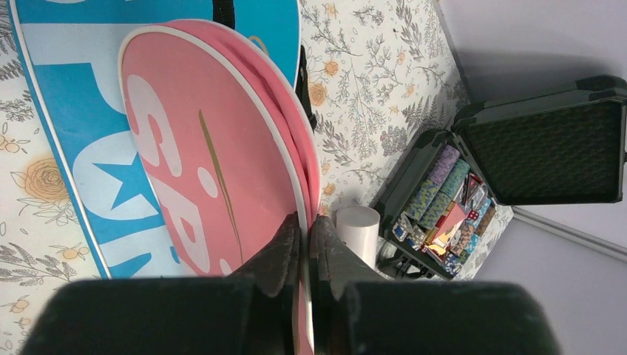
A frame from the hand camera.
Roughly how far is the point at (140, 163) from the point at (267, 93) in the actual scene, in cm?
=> About 22.2 cm
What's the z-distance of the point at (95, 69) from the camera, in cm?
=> About 25.2 cm
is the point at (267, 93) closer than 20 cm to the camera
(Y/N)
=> Y
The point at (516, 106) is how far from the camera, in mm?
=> About 464 mm
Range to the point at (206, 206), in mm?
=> About 217 mm
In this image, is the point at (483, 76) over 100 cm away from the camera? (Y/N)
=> N
